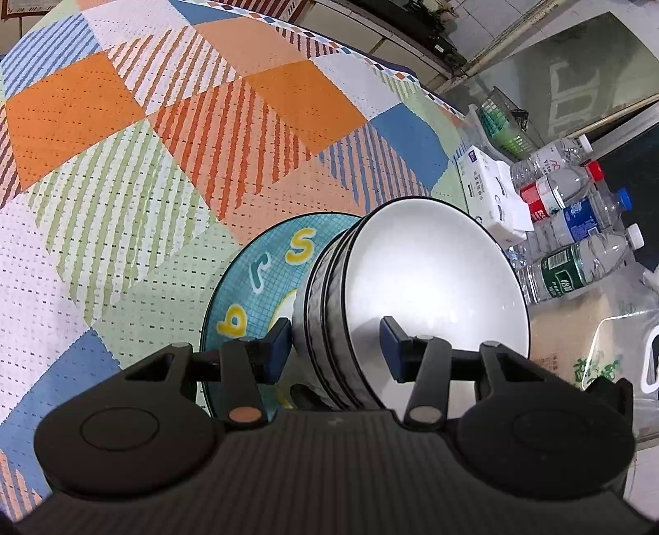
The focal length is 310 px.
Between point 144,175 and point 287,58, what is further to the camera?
point 287,58

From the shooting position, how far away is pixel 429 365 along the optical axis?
81 millimetres

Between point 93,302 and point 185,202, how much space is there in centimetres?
9.9

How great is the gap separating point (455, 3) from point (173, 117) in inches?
63.69

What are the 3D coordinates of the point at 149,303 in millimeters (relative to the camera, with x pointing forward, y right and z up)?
(170, -120, -32)

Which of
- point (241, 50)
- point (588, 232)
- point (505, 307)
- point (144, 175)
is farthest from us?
point (588, 232)

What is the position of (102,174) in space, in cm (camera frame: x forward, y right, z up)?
(17.3, -17.2, 5.8)

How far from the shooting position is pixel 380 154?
0.35 metres

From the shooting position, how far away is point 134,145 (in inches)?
7.60

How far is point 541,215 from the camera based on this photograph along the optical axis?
402 mm

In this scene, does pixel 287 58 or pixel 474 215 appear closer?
pixel 287 58

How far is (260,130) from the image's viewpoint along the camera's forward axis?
0.27 meters

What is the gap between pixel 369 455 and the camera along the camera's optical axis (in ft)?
0.16

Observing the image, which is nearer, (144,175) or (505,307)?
(505,307)

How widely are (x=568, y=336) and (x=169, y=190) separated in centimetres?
46.9

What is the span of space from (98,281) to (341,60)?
16.46 inches

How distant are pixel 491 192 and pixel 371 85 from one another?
23.2 cm

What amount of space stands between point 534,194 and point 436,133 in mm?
187

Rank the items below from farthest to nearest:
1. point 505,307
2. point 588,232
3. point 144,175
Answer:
point 588,232, point 144,175, point 505,307

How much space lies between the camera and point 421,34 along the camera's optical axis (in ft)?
3.30

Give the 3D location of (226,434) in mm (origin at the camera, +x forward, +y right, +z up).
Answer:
(54, -23, -39)

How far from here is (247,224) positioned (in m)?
0.23

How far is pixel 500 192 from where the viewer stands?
38.8 cm
